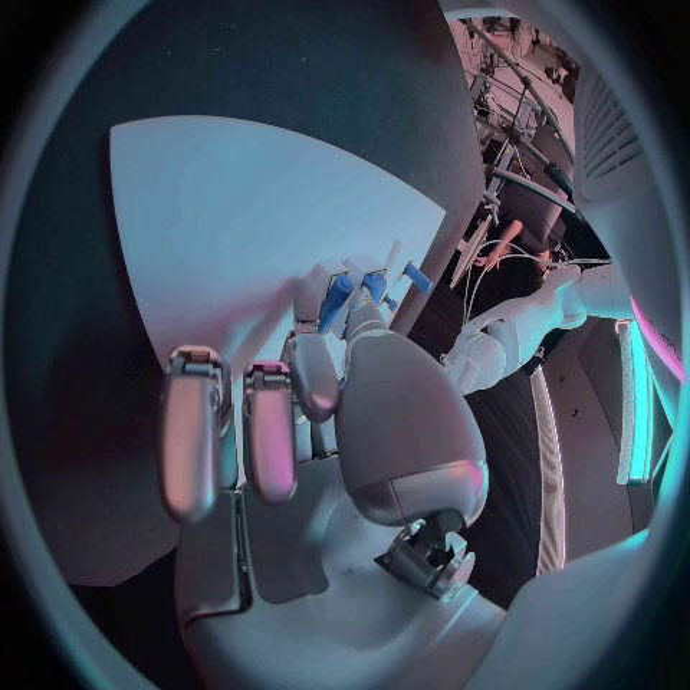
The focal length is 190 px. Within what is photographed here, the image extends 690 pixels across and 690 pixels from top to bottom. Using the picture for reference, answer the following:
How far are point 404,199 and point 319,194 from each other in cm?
11.1

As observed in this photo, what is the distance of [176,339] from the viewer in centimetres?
7.9

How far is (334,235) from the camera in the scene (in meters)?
0.128

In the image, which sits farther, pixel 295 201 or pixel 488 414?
pixel 488 414

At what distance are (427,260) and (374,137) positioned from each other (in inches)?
12.63

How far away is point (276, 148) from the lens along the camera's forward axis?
0.067 meters

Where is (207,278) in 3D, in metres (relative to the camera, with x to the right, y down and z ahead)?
(-0.064, -0.026, 0.078)

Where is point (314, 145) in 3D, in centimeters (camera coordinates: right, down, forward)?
(-1.3, -8.1, 7.8)

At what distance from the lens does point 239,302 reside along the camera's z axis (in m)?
0.102

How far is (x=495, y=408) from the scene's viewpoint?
4.614 feet

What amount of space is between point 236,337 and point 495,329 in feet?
1.369

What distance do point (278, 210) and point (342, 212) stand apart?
0.051 meters

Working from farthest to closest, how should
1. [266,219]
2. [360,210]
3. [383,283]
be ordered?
[383,283] > [360,210] > [266,219]

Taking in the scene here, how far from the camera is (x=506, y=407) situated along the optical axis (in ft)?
4.913

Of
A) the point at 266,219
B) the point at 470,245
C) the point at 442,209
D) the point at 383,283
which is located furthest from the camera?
the point at 470,245

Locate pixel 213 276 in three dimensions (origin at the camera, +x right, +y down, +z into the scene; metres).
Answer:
(-0.062, -0.026, 0.081)

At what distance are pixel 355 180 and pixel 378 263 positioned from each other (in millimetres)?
75

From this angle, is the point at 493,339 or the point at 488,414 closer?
the point at 493,339

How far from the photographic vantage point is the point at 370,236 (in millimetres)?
162

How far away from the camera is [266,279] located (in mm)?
108

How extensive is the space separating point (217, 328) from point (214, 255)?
1.45 inches

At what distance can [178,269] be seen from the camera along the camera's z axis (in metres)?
0.065

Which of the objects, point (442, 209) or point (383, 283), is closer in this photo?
point (383, 283)
